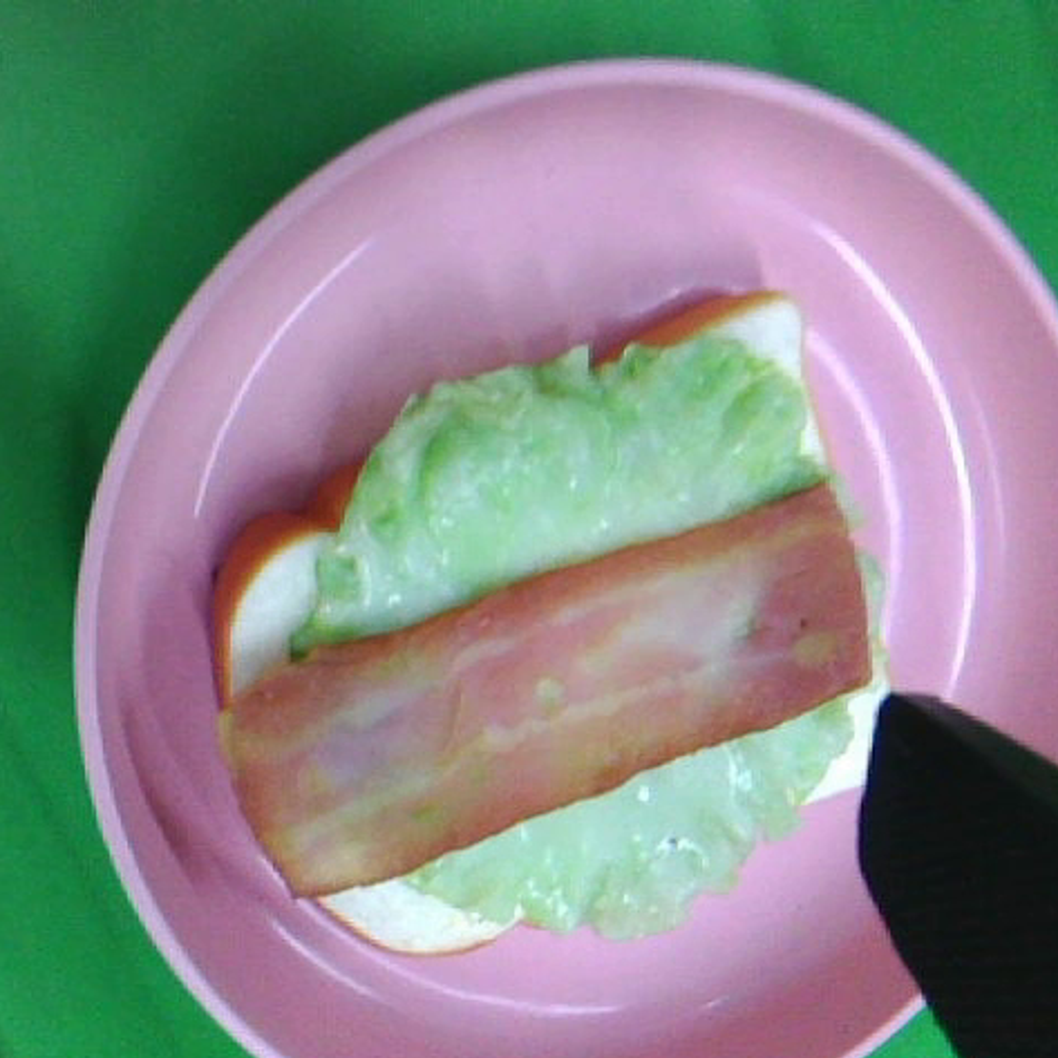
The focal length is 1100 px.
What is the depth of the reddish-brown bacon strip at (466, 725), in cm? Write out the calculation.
Real span ≈ 12.7 cm
Edges: (243, 801), (862, 592)
Span in the image = sqrt((862 - 243)^2 + (801 - 592)^2) = 653 px
Distance = focal length * real span / span in the image = 1100 * 12.7 / 653 = 21.4 cm
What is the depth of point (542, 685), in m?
0.206
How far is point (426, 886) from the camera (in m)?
0.215
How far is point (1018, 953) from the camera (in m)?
0.095
